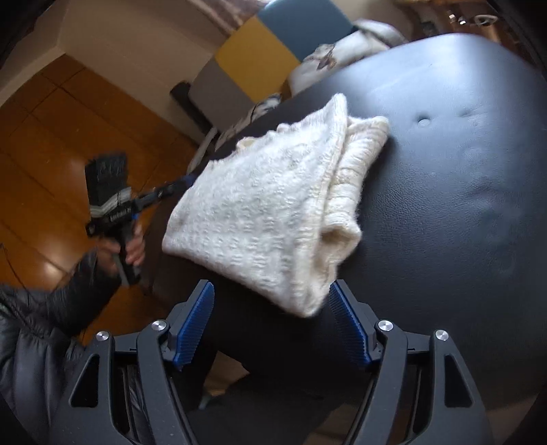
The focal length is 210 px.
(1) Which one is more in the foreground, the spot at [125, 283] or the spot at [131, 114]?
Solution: The closer one is the spot at [125, 283].
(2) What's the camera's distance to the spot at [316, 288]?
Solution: The camera is 14.5cm from the spot at [316, 288].
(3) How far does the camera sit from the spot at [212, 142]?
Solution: 129.6cm or so.
